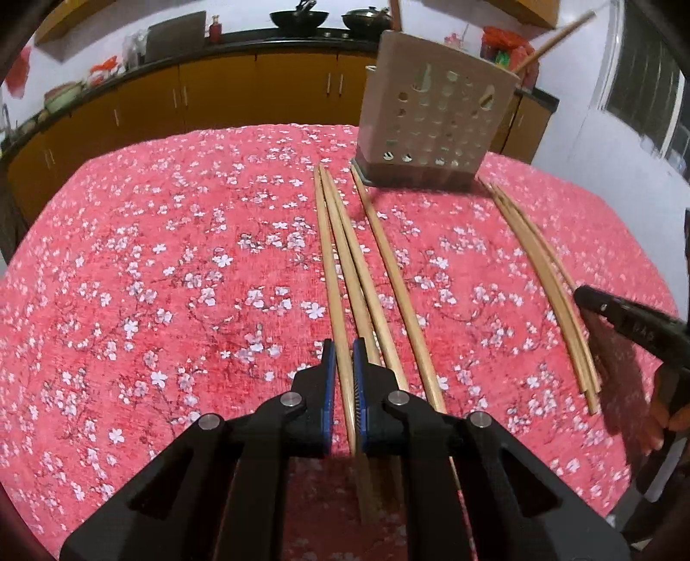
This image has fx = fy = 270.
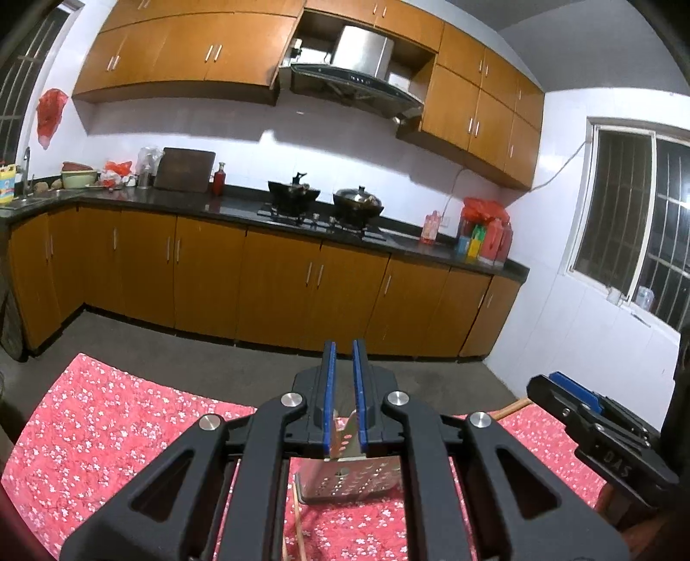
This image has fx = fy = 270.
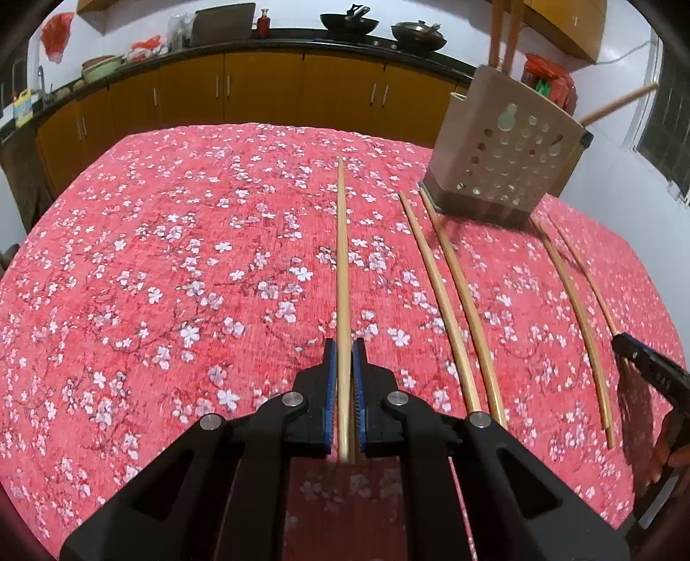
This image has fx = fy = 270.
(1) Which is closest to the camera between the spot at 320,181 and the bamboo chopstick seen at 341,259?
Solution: bamboo chopstick seen at 341,259
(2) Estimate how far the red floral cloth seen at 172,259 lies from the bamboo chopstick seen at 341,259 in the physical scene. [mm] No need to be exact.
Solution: 111
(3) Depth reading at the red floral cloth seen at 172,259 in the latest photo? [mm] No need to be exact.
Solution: 147
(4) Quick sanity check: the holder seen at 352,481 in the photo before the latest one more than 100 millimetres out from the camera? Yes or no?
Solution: yes
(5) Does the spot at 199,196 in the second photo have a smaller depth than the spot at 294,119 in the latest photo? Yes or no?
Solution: no
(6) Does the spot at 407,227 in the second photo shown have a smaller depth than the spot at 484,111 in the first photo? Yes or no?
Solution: no
